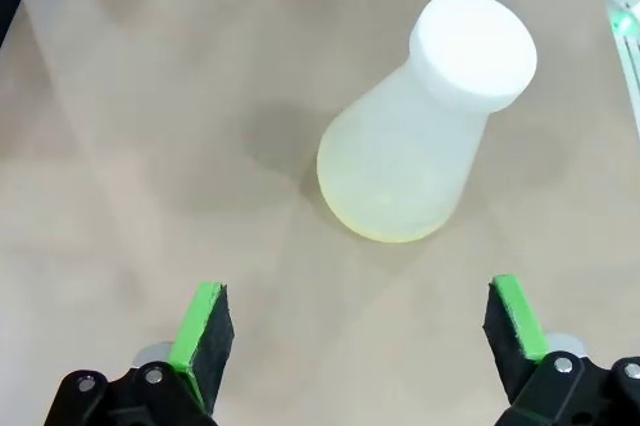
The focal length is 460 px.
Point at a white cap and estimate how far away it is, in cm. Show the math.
Pixel: (471, 48)
Edge pixels: (416, 22), (530, 79)
Span in pixels = √((530 - 416)² + (79 - 22)²) = 127 px
Physical span ≈ 5.0 cm
Distance = focal length × physical span / span in pixels = 460 × 5.0 / 127 = 18.1 cm
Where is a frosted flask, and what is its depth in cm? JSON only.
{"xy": [396, 153], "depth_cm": 22.8}
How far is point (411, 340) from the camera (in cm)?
29.5
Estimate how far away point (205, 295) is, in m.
0.13
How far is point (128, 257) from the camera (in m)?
0.28
